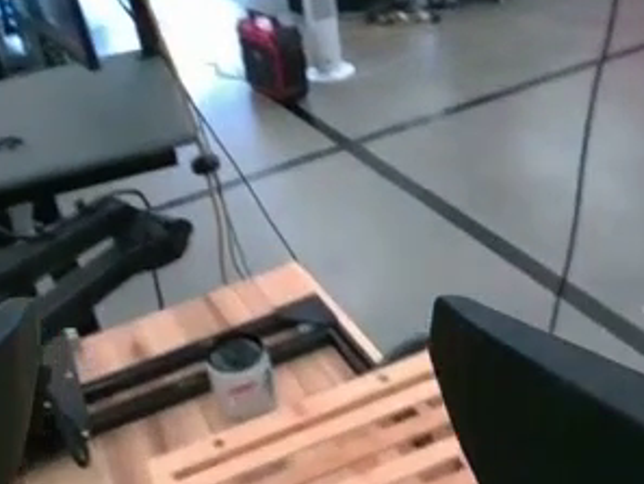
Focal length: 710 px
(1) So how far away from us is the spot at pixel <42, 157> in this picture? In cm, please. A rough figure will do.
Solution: 110 cm.
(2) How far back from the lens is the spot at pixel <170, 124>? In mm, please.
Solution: 1142 mm, roughly.
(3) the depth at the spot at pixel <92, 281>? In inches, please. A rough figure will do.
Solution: Its depth is about 30 in.
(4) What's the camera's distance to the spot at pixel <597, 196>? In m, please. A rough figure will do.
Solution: 2.69 m from the camera.
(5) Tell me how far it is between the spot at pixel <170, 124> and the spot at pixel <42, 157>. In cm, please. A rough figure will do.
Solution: Best guess: 22 cm.
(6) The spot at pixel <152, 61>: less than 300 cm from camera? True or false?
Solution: true
